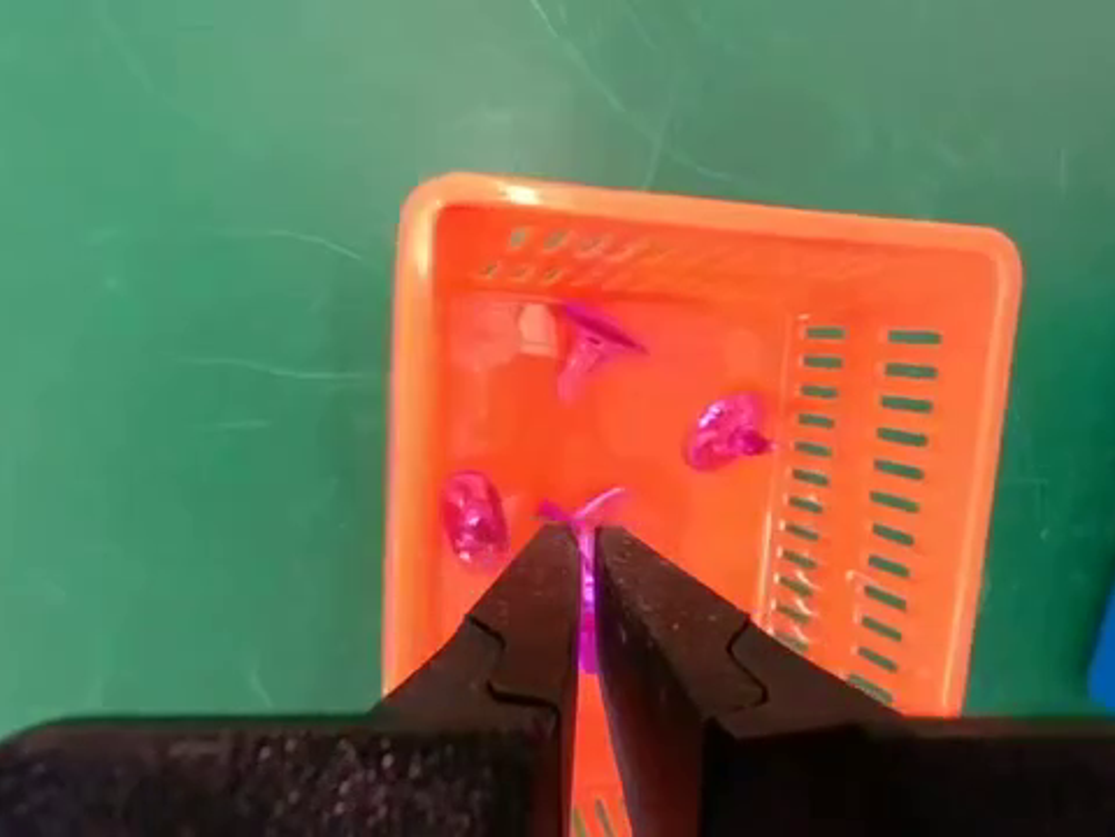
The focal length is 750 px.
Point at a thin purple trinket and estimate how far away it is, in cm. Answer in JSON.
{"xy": [725, 438], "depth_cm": 18.5}
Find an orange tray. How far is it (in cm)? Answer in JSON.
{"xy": [839, 312], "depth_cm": 17.0}
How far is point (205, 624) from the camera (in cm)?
17.0
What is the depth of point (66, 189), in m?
0.151
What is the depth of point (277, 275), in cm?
16.3
